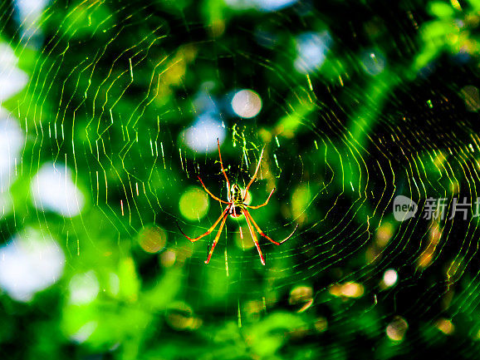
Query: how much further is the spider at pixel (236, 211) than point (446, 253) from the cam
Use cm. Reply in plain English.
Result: The gap is 3.0 centimetres.
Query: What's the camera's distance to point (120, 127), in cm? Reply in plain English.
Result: Depth: 12.1 centimetres.
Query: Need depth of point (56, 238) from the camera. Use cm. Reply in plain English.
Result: Looks like 11.8 centimetres.
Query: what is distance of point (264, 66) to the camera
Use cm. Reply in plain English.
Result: It's 12.9 centimetres away.
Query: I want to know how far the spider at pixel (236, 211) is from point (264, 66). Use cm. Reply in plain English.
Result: I'd say 4.6 centimetres.
